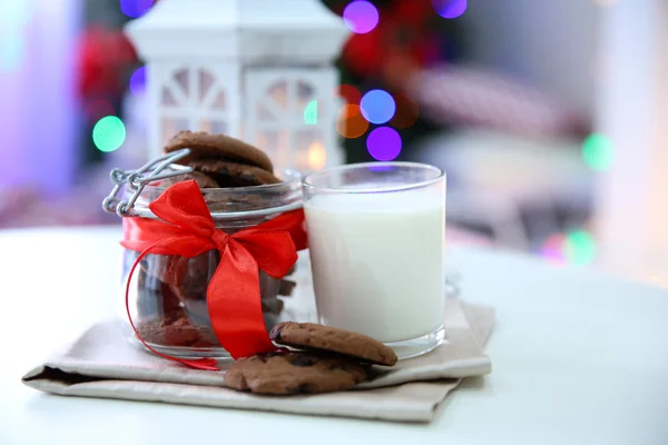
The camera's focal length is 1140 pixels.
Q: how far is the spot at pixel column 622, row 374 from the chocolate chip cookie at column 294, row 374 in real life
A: 0.186 m
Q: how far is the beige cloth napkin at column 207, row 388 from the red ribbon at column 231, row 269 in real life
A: 0.067 m
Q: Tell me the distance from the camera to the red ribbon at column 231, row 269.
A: 0.616 m
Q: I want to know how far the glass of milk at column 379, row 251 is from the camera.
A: 0.622 m
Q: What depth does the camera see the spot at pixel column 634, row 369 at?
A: 0.633 m
